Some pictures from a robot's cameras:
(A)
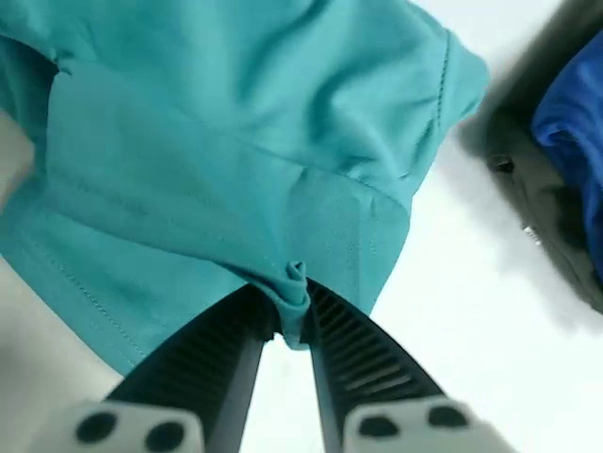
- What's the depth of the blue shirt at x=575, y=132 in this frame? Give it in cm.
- Roughly 18.4 cm
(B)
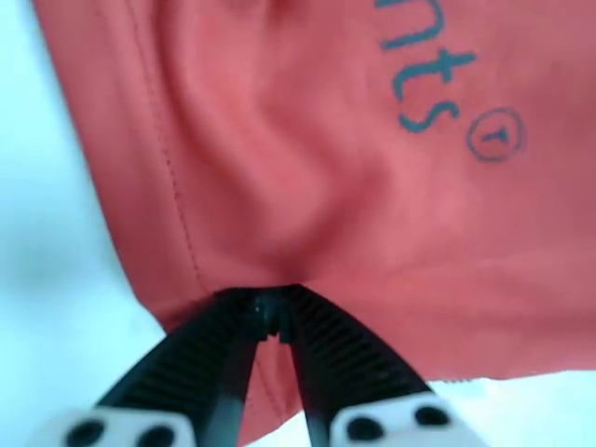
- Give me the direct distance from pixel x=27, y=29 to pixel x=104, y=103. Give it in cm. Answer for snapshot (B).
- Roughly 2.1 cm
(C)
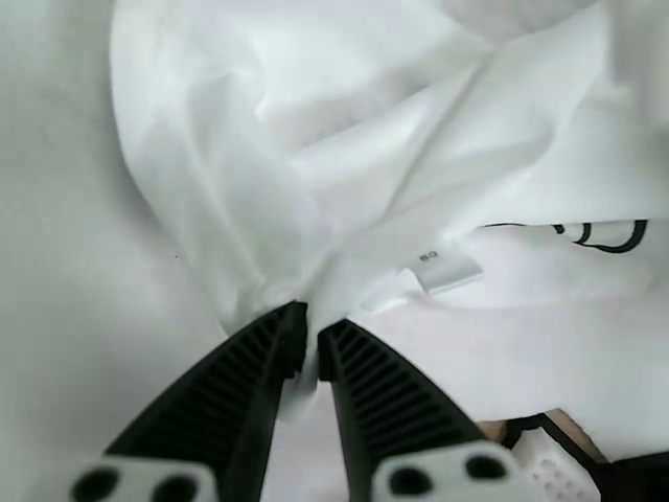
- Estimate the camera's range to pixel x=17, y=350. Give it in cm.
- Roughly 20.4 cm
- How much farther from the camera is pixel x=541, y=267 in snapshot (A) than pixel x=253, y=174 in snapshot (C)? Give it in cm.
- 9.8 cm
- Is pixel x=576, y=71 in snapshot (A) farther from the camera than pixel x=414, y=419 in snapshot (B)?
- Yep
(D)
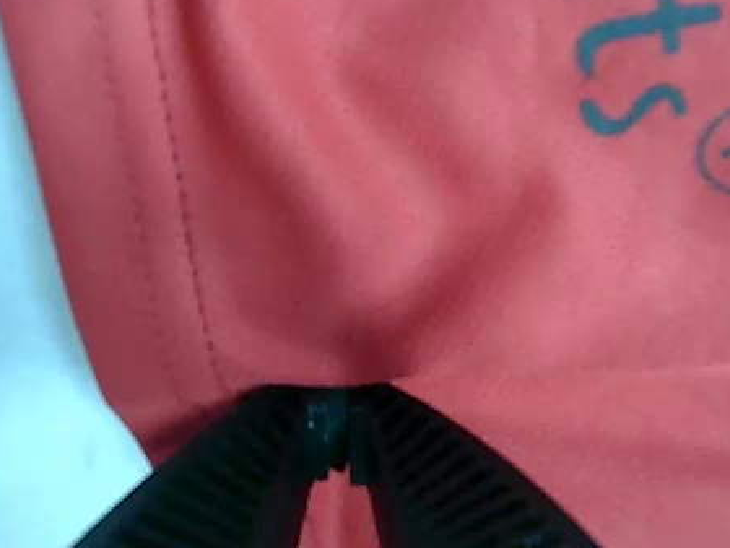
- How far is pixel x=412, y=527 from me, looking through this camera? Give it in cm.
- Roughly 9.2 cm
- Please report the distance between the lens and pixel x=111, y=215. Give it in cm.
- Roughly 10.9 cm
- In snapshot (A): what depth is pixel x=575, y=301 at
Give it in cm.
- Roughly 25.6 cm
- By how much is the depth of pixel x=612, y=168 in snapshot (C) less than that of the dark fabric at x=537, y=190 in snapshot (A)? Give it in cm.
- 5.0 cm
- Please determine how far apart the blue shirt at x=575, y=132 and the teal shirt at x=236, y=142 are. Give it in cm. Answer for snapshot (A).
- Roughly 14.9 cm
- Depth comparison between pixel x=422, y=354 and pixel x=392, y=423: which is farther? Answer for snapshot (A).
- Pixel x=422, y=354
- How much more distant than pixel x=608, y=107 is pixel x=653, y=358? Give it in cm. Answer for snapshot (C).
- Roughly 5.6 cm
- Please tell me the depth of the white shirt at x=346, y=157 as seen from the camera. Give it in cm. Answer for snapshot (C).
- Roughly 15.6 cm
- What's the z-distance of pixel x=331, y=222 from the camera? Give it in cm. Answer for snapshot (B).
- Roughly 10.9 cm
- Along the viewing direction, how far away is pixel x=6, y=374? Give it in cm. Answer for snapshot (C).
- Roughly 20.9 cm
